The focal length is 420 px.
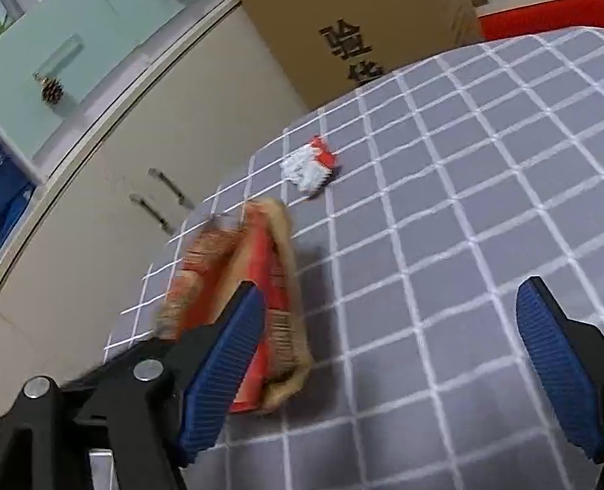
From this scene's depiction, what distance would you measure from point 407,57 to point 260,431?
2.888 ft

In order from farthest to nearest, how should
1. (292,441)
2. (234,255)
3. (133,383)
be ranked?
(234,255) > (292,441) > (133,383)

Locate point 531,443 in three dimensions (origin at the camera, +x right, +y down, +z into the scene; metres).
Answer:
(0.078, 0.078, 0.126)

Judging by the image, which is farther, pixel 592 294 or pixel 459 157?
pixel 459 157

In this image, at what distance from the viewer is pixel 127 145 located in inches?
30.53

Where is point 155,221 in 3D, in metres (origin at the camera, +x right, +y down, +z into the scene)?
(-0.304, -0.038, 0.831)

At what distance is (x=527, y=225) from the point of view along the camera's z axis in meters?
0.181

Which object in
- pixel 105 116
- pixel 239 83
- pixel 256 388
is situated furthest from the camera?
pixel 239 83

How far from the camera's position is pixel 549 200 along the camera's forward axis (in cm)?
18.1

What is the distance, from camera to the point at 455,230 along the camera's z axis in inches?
8.17

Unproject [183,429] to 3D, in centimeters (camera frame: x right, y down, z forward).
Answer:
(-2.4, 3.5, 7.2)

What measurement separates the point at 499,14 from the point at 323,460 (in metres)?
1.198

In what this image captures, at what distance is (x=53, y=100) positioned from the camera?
716 mm

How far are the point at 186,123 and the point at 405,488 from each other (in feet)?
2.831

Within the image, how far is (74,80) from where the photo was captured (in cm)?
75.5

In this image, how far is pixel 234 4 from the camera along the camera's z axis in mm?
937

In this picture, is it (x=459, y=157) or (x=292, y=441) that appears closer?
(x=292, y=441)

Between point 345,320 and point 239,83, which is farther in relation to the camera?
point 239,83

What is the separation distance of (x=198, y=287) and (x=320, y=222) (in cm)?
10.5

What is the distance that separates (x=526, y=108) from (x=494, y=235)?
0.099 m

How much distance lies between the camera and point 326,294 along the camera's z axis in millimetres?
234

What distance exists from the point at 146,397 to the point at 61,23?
0.934 m

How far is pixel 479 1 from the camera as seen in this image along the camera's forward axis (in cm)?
98.7
